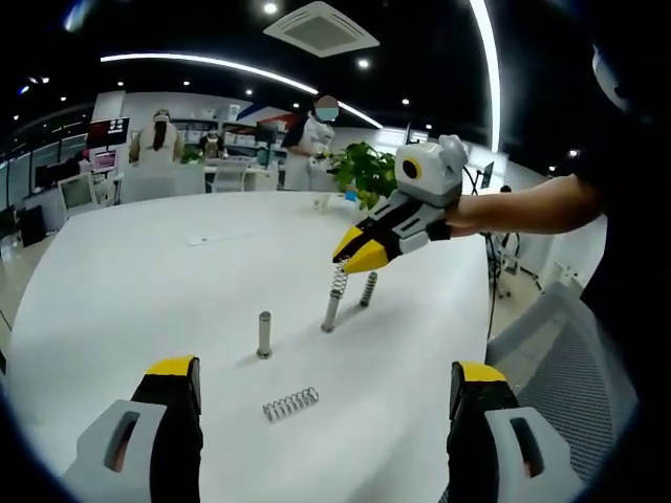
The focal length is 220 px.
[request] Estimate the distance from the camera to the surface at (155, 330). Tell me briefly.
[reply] Roughly 19.7 cm.
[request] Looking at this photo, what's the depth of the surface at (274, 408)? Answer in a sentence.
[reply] That's 16.2 cm.
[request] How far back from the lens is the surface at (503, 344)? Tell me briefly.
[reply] 26.0 cm, roughly.
